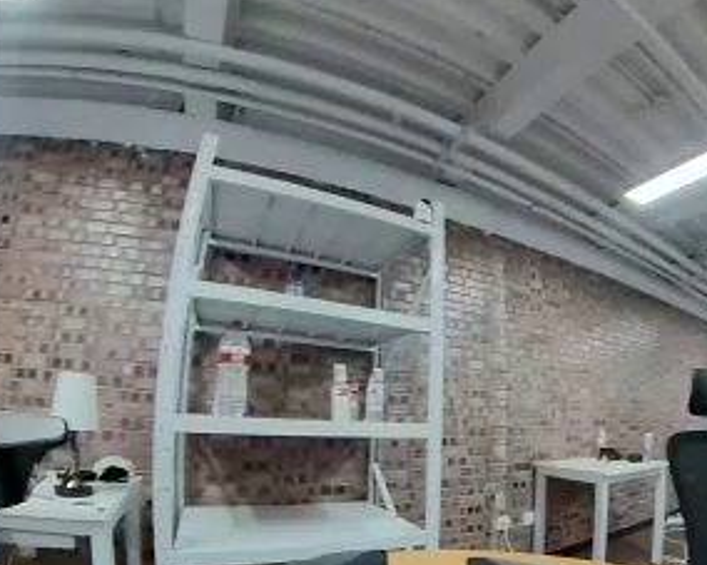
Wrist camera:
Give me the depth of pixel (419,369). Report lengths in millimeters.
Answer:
2042 millimeters
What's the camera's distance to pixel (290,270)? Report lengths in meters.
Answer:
1.973 meters
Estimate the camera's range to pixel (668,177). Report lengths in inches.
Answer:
64.1 inches
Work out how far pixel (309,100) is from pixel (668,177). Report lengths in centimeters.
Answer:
189.1 centimeters
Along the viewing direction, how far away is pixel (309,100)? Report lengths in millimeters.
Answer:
1865 millimeters
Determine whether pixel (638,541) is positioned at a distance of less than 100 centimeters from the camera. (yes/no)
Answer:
no
